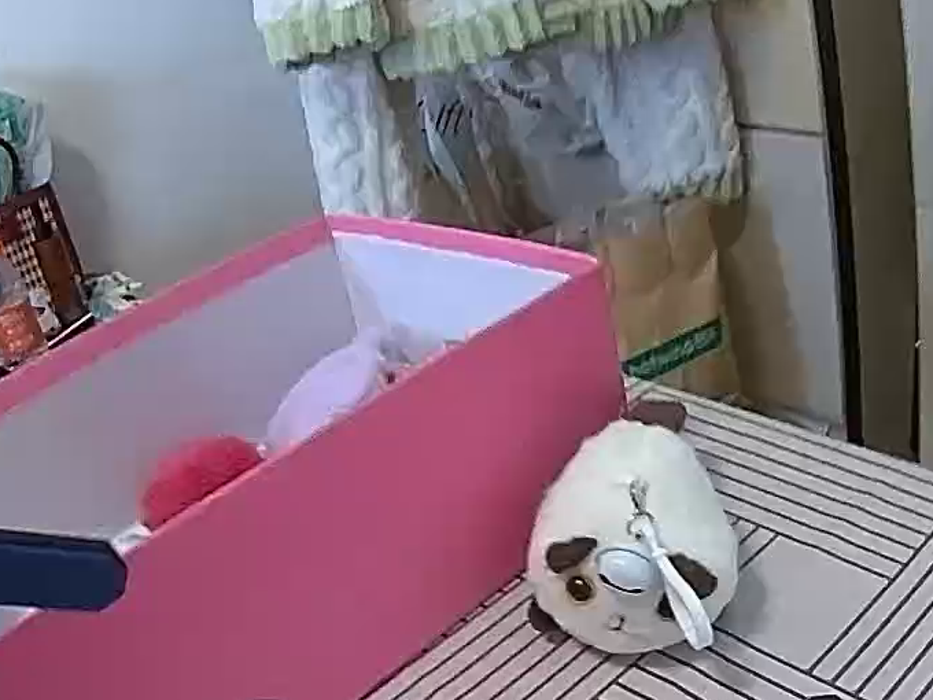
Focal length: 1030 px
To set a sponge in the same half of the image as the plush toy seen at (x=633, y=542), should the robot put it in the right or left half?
right
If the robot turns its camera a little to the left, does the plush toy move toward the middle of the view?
no
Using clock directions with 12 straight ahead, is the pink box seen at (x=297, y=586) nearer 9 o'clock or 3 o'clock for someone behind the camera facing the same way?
9 o'clock
